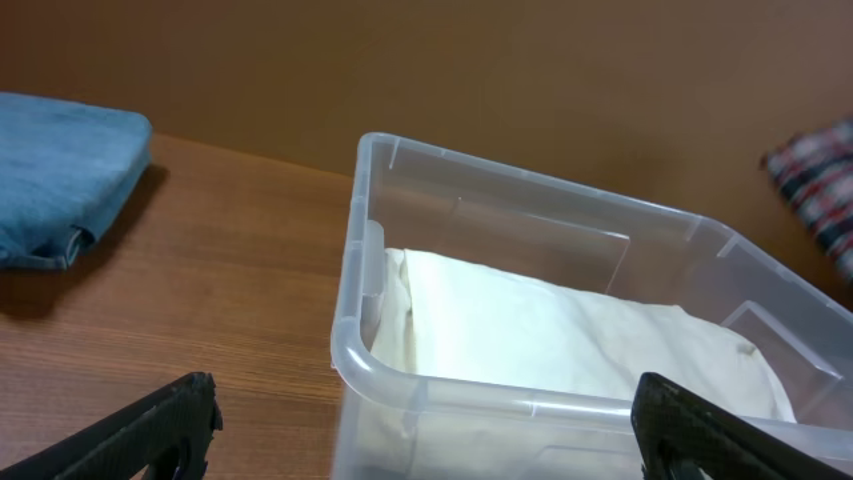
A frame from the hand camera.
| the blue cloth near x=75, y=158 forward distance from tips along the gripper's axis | 289 mm |
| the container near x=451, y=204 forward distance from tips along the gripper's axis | 306 mm |
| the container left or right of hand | Right |
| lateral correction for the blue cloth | Left: 303 mm |
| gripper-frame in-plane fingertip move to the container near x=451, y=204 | Right: 20 mm, down: 75 mm |
